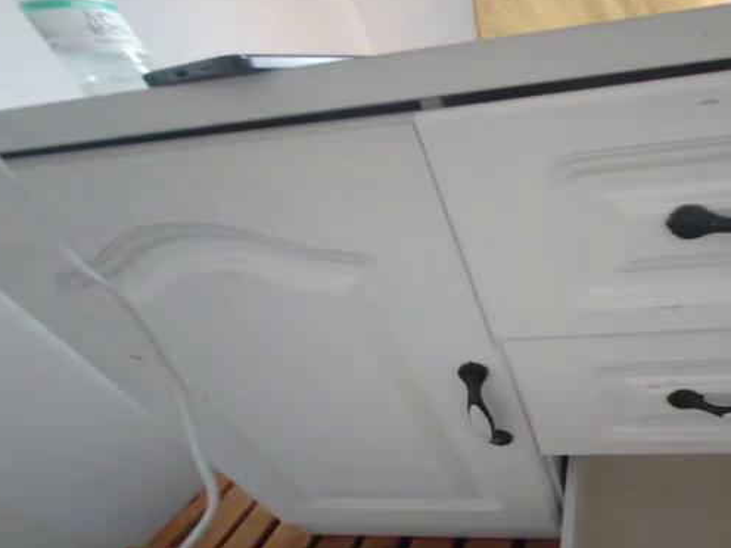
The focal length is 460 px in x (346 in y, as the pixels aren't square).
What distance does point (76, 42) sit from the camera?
524 mm

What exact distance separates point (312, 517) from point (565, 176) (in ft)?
2.392

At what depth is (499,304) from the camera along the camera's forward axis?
319mm

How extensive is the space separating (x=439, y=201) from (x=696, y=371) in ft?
0.829

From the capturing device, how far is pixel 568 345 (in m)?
0.316

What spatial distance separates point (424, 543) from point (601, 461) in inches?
12.57

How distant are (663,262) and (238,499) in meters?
0.995

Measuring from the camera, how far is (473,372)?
0.368m

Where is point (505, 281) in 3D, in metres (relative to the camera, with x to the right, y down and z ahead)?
(0.091, 0.005, 0.304)

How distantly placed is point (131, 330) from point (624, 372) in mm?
425

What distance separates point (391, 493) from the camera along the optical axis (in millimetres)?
567

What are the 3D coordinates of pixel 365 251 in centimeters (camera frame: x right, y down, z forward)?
(0.4, -2.0, 34.3)

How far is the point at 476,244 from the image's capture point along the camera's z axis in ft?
0.971

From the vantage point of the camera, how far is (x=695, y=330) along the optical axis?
0.843ft

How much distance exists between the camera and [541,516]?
0.502 m

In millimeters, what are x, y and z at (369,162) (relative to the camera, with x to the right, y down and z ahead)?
(7, -83, 296)

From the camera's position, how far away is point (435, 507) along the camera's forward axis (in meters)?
0.556
